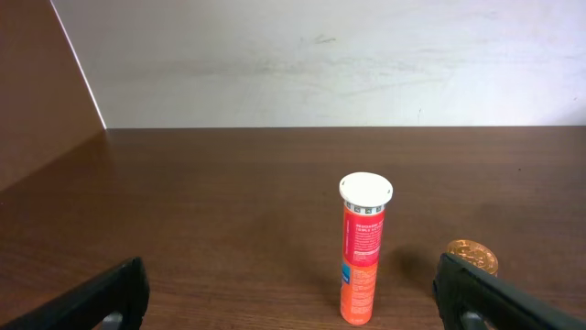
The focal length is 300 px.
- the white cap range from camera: 18.8 centimetres
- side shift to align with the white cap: 4.5 centimetres right
